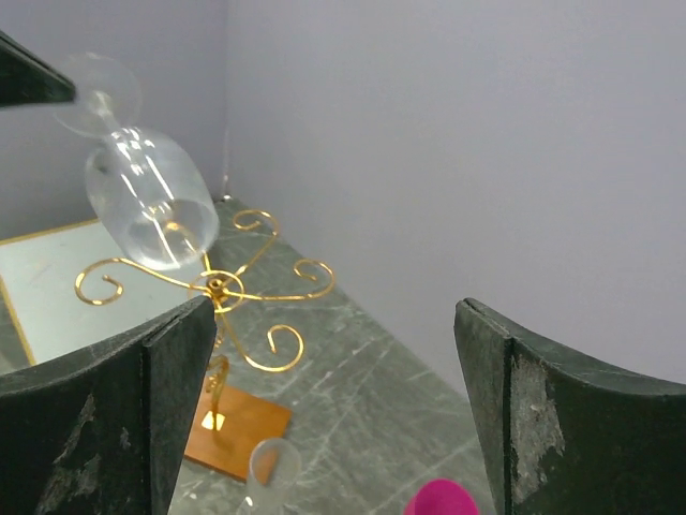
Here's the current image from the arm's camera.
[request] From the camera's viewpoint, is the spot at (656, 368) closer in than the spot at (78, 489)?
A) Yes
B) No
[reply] B)
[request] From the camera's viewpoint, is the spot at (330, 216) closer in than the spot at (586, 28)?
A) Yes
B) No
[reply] B)
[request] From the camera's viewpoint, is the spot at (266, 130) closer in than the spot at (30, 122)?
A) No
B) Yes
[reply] A)
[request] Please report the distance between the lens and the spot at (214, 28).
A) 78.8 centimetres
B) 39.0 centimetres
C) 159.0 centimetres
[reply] A)
